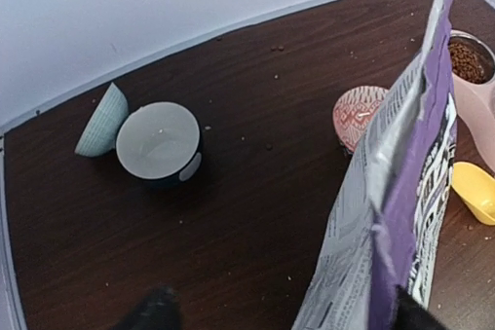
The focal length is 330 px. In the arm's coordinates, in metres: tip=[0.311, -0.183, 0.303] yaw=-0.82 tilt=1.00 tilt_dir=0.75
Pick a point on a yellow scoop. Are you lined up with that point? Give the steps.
Yellow scoop: at (488, 200)
Where the gripper would land if lowered vertically: (279, 318)
Gap right in the picture ≈ 0.282 m
Gap up in the picture ≈ 0.125 m
Picture right, in the arm's axes = (cos(yaw), sin(yaw)) = (cos(-0.82), sin(-0.82)) = (0.682, -0.731)
Picture up, in the arm's axes = (-sin(yaw), cos(yaw)) = (0.731, 0.682)
Move = gap right × picture right + gap up × picture up = 0.282 × (0.682, -0.731) + 0.125 × (0.731, 0.682) = (0.284, -0.121) m
Target = tip + move = (0.311, -0.183) + (0.284, -0.121) = (0.595, -0.304) m
Length of the move = √(0.284² + (-0.121)²) = 0.309 m
Lined up (within 0.02 m)? 0.309 ≥ 0.02, so no
